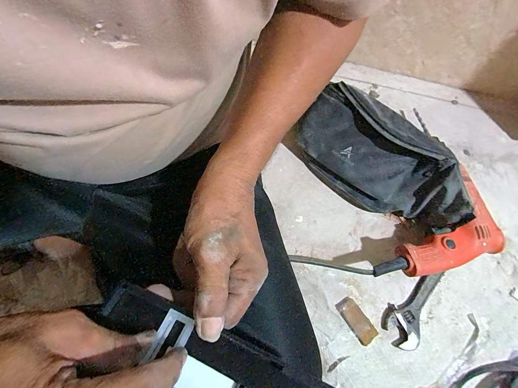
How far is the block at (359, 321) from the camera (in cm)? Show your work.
Opposite edges: (341, 299), (372, 341)
True size ~ 7.7 cm
Size in the image = sqrt((372 - 341)**2 + (341 - 299)**2) = 52 px
Focal length ~ 270 px
Depth = focal length * true size / size in the image = 270 * 7.7 / 52 = 40.0 cm
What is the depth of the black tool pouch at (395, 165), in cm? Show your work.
Opposite edges: (305, 112), (469, 220)
True size ~ 33.0 cm
Size in the image = sqrt((469 - 305)**2 + (220 - 112)**2) = 196 px
Depth = focal length * true size / size in the image = 270 * 33.0 / 196 = 45.5 cm
